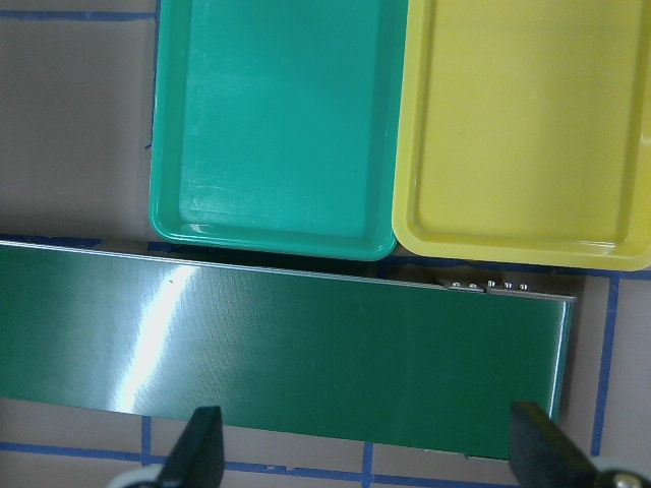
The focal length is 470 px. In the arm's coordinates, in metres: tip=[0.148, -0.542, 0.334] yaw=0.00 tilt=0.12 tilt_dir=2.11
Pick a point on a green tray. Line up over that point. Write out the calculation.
Green tray: at (279, 90)
Spot straight below the gripper: (360, 304)
Gap right in the image ≈ -0.077 m
Gap up in the image ≈ 0.212 m
Image right, in the arm's axes = (cos(yaw), sin(yaw)) = (cos(0.00), sin(0.00)) = (1.000, 0.000)
Image up, in the arm's axes = (-sin(yaw), cos(yaw)) = (0.000, 1.000)
Move = gap right · image right + gap up · image up = -0.077 · (1.000, 0.000) + 0.212 · (0.000, 1.000) = (-0.077, 0.212) m
Target = tip + move = (0.148, -0.542) + (-0.077, 0.212) = (0.071, -0.330) m
Distance to move = √((-0.077)² + 0.212²) = 0.226 m
Already lined up (within 0.02 m)? 0.226 ≥ 0.02, so no
